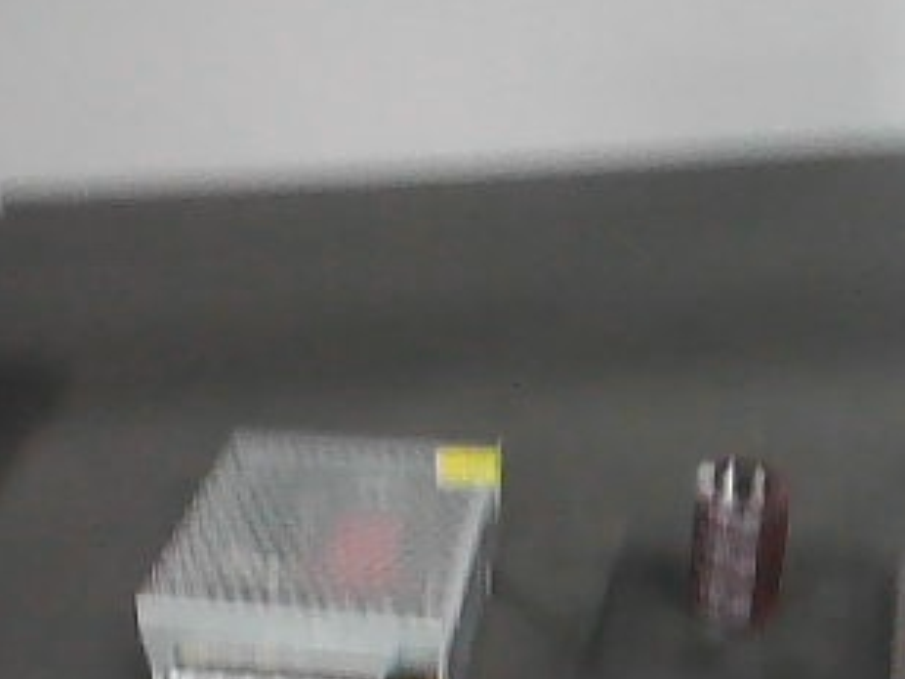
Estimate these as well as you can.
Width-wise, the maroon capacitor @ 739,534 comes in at 2.9 cm.
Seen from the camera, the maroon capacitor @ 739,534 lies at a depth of 46.1 cm.
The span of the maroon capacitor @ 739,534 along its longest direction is 5.7 cm.
